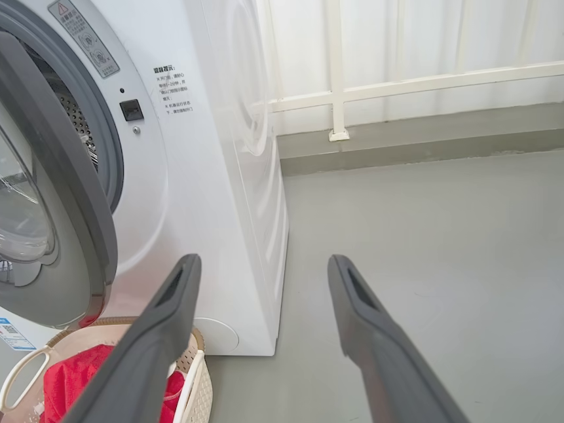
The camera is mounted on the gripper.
Pixel (409,2) has a depth from the camera of 110.0 cm.
The pale wall located at (457,22) has a depth from the camera of 112.7 cm.
The railing located at (424,82) has a depth from the camera of 114.9 cm.
Pixel (554,306) has a depth from the camera of 61.7 cm.
Pixel (97,188) has a depth from the camera of 26.5 cm.
